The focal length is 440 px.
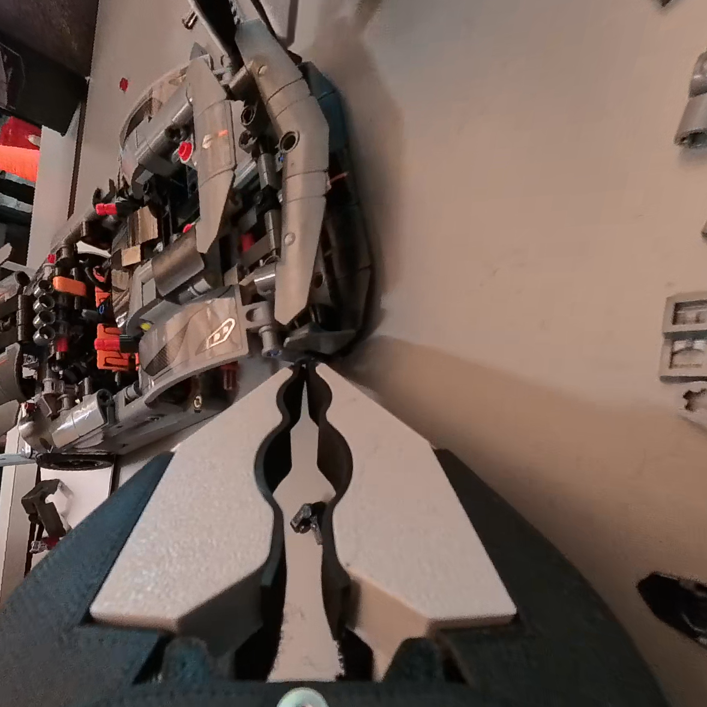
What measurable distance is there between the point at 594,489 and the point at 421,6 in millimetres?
154

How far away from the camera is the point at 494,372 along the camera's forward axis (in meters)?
0.12

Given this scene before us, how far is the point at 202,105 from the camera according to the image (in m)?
0.14

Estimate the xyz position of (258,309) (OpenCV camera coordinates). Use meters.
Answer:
(-0.030, -0.012, 0.135)

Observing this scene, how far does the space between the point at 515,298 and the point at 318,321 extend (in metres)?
0.06

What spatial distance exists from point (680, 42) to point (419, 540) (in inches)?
4.59

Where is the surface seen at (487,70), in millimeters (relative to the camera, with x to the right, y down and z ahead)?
(36, -76, 139)

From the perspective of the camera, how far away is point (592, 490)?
0.332ft

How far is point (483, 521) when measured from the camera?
0.08m

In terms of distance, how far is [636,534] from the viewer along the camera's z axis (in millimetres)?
94

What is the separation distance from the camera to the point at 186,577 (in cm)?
6.2

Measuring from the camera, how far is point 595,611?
0.208ft

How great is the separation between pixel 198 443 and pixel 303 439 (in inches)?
2.84

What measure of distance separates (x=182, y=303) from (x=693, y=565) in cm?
14.9

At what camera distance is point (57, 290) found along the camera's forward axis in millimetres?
206

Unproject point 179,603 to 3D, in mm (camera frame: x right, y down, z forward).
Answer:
(-26, 37, 58)

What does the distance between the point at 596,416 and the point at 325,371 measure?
66 mm

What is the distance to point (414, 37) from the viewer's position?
15.9cm
